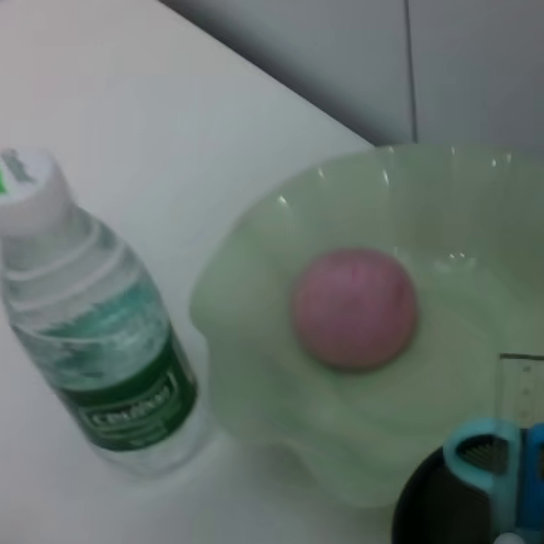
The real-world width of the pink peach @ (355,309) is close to 0.06 m.
